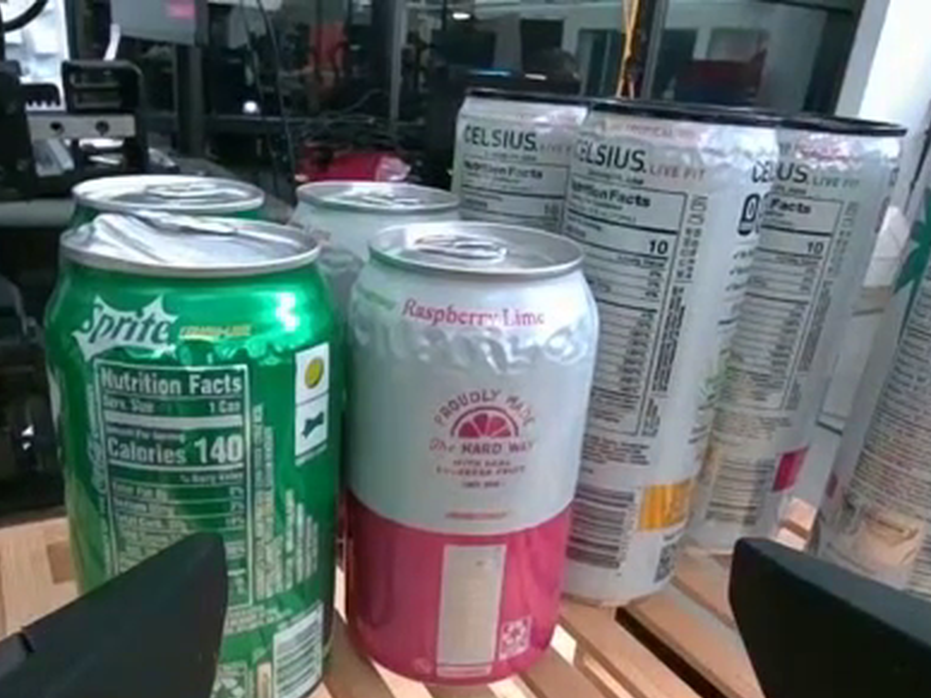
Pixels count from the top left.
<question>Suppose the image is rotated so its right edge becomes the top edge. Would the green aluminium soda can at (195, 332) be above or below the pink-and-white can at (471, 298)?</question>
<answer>below</answer>
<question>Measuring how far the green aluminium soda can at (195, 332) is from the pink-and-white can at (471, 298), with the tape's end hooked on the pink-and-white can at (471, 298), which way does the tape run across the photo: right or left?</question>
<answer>left</answer>
